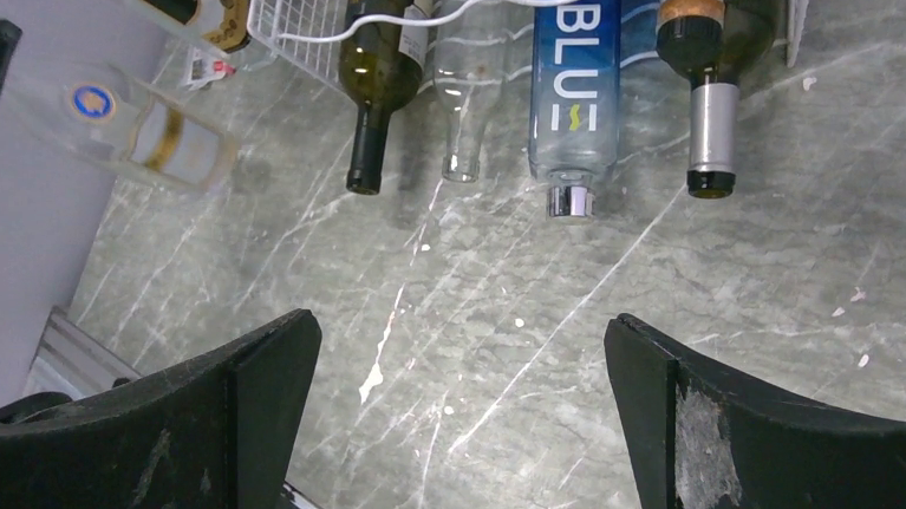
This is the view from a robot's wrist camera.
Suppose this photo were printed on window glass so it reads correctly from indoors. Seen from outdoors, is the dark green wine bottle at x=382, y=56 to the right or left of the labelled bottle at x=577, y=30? right
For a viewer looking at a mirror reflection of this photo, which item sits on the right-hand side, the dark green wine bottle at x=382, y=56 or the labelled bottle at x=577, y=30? the dark green wine bottle
